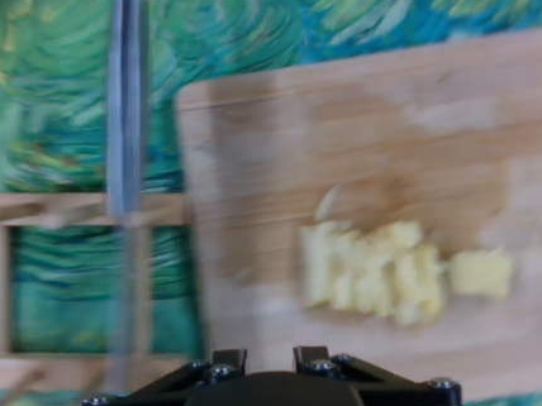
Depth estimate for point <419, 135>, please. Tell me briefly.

Looking through the camera, point <419, 135> is about 37.6 centimetres away.

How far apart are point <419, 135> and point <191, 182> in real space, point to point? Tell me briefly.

A straight line from point <419, 135> to point <191, 182> would be 15.3 centimetres long.

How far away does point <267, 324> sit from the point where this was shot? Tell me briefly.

Point <267, 324> appears at a camera distance of 38.4 centimetres.

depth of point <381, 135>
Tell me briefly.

Looking through the camera, point <381, 135> is about 37.6 centimetres away.

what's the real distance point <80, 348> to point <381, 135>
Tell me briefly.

A straight line from point <80, 348> to point <381, 135> would be 25.3 centimetres long.

